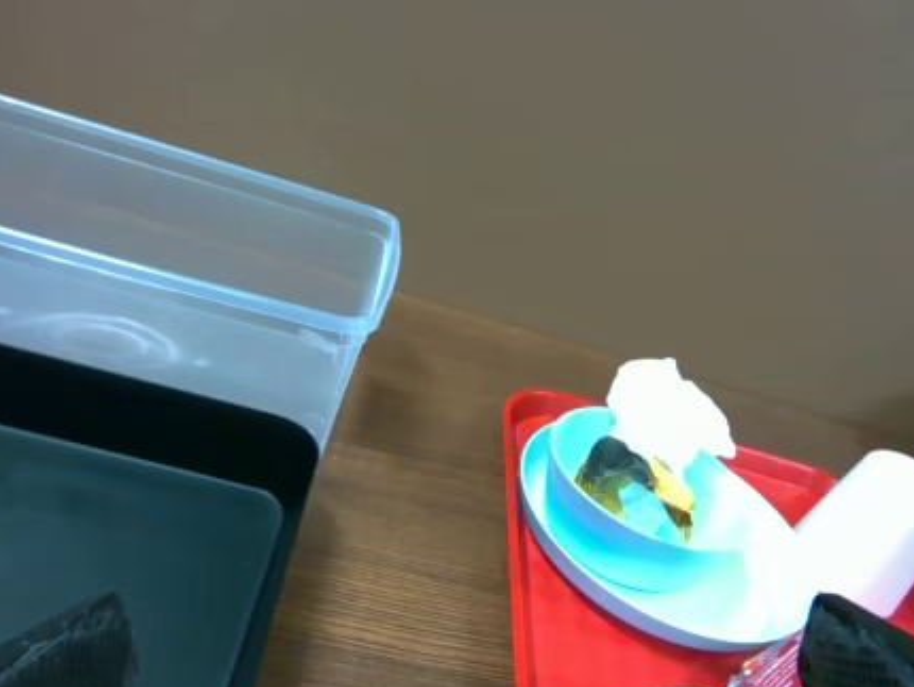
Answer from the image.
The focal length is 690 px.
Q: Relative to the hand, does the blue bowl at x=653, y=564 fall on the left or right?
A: Right.
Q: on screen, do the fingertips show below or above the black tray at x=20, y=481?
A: Below.
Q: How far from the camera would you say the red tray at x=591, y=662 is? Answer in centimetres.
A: 32.1 cm.
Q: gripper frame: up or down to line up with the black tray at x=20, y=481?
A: Down.
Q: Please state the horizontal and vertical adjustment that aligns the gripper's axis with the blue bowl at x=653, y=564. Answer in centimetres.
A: Right by 9.0 cm; down by 15.9 cm.
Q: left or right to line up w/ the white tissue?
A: Right.
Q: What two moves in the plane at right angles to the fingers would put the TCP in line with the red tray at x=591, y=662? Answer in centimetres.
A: Right by 5.6 cm; down by 18.5 cm.
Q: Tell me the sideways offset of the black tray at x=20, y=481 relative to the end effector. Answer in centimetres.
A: Left by 19.9 cm.
